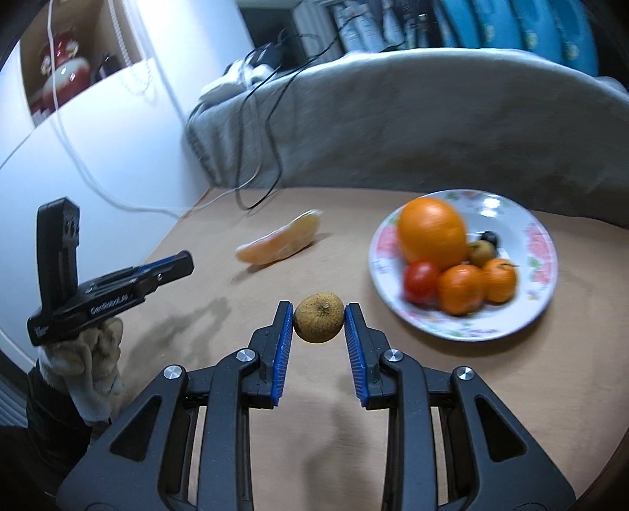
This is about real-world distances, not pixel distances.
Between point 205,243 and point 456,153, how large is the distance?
0.39m

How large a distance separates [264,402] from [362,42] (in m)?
0.84

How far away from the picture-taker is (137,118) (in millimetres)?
336

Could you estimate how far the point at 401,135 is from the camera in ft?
0.85

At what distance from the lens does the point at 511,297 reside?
0.488ft

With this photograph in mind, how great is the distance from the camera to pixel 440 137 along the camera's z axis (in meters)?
0.23

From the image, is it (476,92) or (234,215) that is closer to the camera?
(476,92)

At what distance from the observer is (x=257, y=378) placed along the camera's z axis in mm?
68

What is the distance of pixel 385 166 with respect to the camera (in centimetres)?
30.5

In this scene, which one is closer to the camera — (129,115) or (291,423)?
(291,423)

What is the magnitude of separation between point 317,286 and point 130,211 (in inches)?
16.21

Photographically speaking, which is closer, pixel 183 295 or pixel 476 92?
pixel 476 92

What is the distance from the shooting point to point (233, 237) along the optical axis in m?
0.36

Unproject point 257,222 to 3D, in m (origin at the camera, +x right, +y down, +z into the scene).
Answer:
(-0.092, -0.041, 0.372)

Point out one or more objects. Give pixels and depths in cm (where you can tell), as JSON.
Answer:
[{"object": "peeled pomelo segment", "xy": [281, 243], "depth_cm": 28.3}, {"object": "brownish round fruit", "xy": [318, 322], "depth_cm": 10.8}, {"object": "red tomato", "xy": [420, 281], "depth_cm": 16.3}, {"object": "flowered plate", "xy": [539, 244]}]

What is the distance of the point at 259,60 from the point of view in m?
0.34

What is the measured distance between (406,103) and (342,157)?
125 millimetres

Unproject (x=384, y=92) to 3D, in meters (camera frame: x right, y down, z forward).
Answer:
(0.078, -0.178, 0.228)
